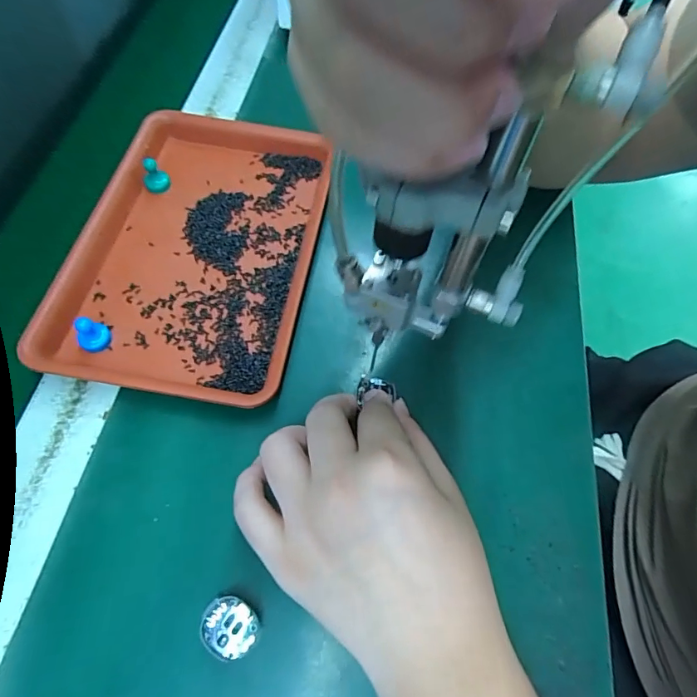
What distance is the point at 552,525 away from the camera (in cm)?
26.5

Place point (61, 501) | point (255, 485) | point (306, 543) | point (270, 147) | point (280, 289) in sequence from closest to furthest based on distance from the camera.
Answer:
point (306, 543), point (255, 485), point (61, 501), point (280, 289), point (270, 147)

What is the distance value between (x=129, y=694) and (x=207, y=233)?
10.93 inches

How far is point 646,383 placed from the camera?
448 millimetres

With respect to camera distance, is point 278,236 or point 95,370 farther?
point 278,236

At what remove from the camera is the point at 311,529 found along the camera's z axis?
20.3 cm

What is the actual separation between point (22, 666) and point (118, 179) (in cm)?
30.5

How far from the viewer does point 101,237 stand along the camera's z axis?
326mm

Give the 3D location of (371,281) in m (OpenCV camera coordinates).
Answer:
(0.010, -0.030, 0.207)

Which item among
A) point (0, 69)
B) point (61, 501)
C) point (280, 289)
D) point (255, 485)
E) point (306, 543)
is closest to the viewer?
point (306, 543)

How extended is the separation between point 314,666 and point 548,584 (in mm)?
129

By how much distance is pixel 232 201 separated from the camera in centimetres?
36.2

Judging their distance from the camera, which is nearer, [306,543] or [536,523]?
[306,543]

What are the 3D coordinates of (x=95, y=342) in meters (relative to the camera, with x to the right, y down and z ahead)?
(-0.161, -0.004, 0.295)

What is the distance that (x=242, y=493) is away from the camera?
229 millimetres

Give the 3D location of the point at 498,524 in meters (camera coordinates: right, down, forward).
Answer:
(0.084, 0.099, 0.259)

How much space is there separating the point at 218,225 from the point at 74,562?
0.23 m

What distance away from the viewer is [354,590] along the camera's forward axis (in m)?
0.19

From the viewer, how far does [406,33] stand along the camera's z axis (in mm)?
95

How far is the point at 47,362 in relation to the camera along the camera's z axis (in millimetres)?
276

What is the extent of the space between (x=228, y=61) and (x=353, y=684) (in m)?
0.51

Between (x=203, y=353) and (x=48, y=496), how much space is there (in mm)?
116
